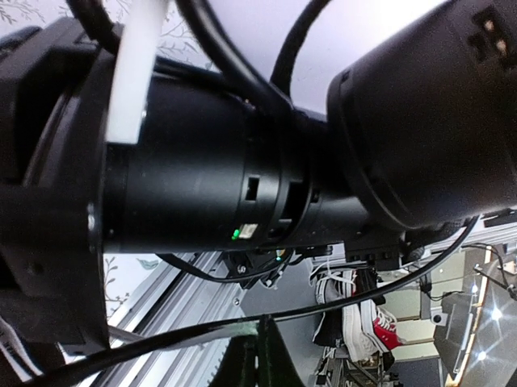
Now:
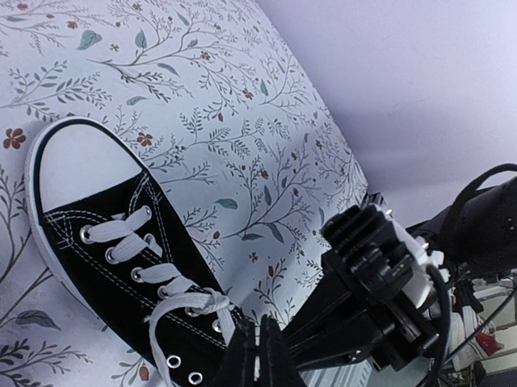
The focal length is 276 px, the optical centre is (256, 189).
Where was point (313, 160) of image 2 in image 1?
hidden
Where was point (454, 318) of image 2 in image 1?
[349, 310]
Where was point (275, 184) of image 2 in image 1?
hidden
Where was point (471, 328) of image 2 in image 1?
[368, 320]
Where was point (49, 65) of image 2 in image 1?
out of view
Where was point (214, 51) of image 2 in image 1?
out of view
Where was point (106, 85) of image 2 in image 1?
out of view
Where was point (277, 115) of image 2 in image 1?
hidden
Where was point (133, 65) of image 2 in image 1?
out of view
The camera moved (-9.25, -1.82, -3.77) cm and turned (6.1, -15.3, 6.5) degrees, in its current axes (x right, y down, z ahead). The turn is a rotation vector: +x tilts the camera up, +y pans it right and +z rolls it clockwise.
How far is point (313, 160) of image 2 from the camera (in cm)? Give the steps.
In image 1: hidden, so can't triangulate
Depth ≈ 41.4 cm
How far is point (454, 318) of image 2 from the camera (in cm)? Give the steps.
In image 1: (349, 310)
Lens distortion: too large to triangulate
Depth ≈ 51.6 cm
